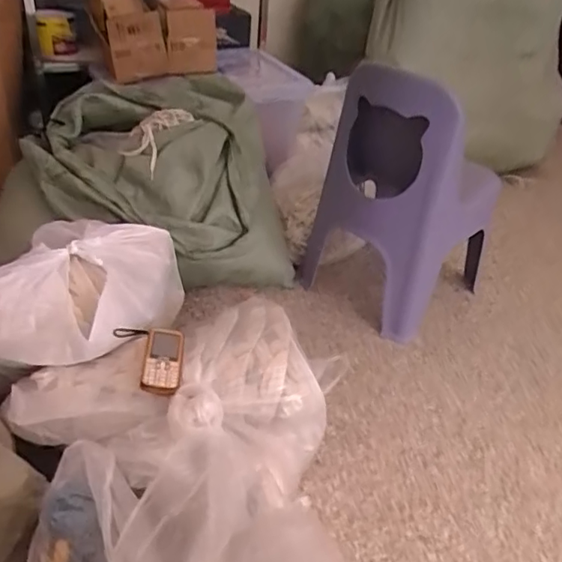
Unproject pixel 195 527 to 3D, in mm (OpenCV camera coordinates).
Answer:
(-95, 274, 611)

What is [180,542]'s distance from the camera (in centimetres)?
60.1

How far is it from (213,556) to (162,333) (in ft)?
1.138

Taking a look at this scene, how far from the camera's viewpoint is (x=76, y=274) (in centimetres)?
88.1

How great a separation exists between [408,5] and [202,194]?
3.317 ft

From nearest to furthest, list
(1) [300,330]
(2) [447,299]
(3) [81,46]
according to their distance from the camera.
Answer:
(1) [300,330], (2) [447,299], (3) [81,46]

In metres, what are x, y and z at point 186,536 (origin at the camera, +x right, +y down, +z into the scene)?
(-0.103, 0.281, 0.605)

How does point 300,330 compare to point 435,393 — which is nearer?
point 435,393

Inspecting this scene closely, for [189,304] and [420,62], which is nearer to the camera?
[189,304]

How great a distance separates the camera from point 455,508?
3.099ft

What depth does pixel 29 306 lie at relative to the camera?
808mm

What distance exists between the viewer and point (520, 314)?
1.366 m

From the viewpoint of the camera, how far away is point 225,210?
3.873 ft

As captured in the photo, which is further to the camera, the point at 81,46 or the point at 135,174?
the point at 81,46

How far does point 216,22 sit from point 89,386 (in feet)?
3.384

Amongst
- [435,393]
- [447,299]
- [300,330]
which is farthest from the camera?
[447,299]

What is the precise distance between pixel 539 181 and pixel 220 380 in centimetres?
156.4

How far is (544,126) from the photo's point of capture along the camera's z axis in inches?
76.69

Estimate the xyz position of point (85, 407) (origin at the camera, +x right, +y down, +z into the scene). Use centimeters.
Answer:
(-27.1, 17.6, 76.5)

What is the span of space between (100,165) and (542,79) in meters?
1.457

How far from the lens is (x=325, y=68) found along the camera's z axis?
1.879 meters

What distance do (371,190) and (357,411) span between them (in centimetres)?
55.3

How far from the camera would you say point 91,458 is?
2.258 feet
